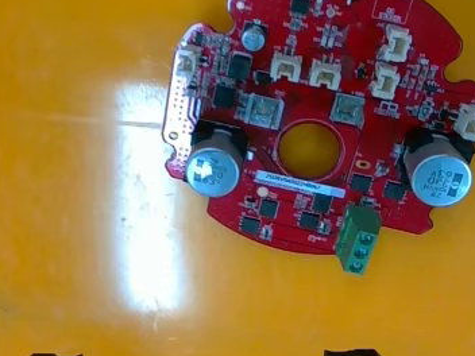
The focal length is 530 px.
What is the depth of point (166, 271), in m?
0.186
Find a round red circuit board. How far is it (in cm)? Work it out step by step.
Location: (302, 91)
Endpoints: (173, 63), (471, 159)
Size in the image = √((471 - 173)² + (159 - 63)²) = 313 px
Actual size ≈ 8.8 cm
Distance from the camera = focal length · actual size / size in the image = 530 · 8.8 / 313 = 14.9 cm
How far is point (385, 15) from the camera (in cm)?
14.4
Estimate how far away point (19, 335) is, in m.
0.200
